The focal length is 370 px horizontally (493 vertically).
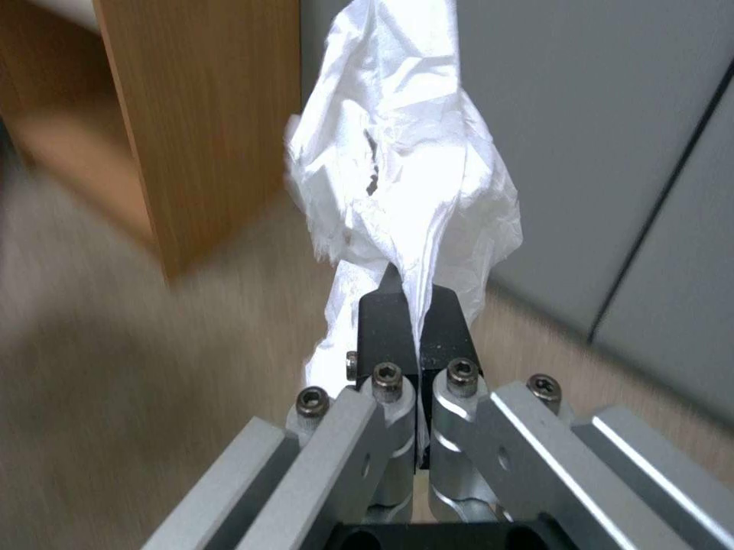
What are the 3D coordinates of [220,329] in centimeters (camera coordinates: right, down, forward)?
(-21.4, 5.9, 53.8)

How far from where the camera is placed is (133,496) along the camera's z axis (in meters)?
0.399

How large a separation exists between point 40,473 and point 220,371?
19.8 cm

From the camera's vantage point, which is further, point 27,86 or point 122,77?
point 27,86

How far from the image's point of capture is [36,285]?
54.2cm

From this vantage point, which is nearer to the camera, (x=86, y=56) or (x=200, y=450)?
(x=200, y=450)

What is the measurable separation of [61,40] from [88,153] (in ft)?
0.525

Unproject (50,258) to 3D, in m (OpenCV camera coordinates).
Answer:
(-0.493, -0.020, 0.572)

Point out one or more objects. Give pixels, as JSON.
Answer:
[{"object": "tissue", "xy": [404, 168]}]

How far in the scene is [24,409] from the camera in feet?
1.444

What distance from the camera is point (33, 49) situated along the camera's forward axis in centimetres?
59.5

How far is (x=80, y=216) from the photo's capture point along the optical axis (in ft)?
2.054

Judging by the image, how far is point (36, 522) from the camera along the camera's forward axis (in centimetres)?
37.7

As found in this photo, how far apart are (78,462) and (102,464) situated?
0.026 m

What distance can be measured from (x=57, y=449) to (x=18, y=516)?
5.4 centimetres

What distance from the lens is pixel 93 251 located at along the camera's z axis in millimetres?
592

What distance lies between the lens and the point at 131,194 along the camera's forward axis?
56.0 centimetres
